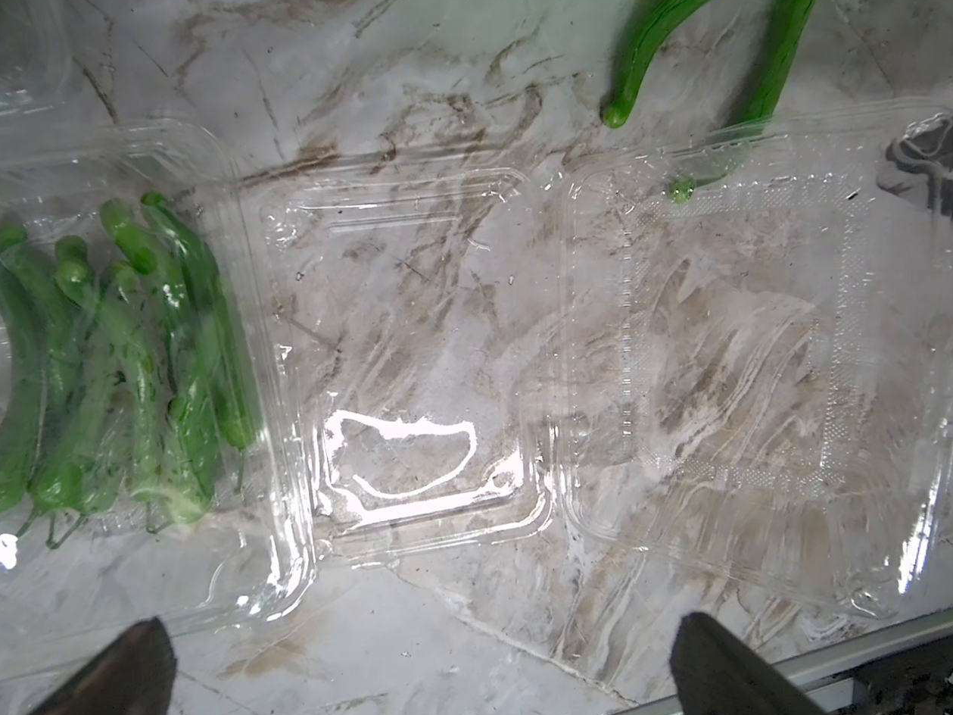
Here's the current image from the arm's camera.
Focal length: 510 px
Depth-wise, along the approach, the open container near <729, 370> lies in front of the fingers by 19 cm.
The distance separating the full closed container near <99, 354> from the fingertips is 17 cm.
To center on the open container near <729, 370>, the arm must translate right.
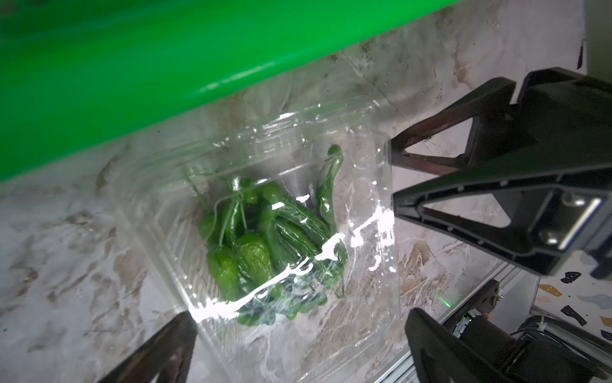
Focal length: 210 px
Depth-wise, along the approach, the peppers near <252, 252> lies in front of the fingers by 5 cm.
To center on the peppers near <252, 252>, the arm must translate left.
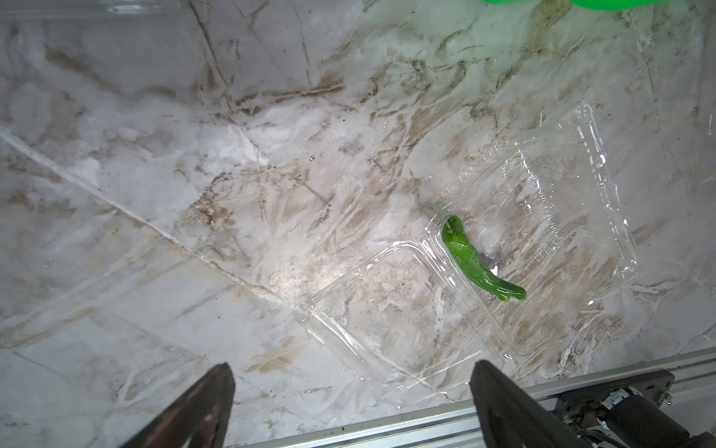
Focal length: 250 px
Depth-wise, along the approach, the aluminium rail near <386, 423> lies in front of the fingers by 11 cm.
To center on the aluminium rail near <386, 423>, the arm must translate right.
